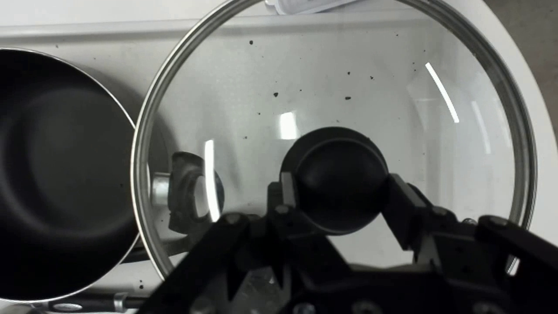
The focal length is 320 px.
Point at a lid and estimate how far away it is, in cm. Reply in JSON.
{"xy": [378, 68], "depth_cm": 40.3}
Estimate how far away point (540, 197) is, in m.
0.44
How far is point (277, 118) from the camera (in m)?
0.41
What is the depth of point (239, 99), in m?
0.40
